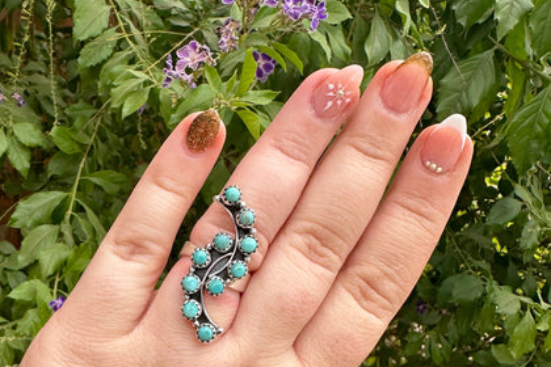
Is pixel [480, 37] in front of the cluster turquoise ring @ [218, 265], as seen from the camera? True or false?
False
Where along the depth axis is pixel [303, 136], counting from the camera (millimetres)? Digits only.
258
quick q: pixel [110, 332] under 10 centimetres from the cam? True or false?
False
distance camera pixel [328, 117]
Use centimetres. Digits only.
25.5
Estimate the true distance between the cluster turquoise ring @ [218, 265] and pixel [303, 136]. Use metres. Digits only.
0.045
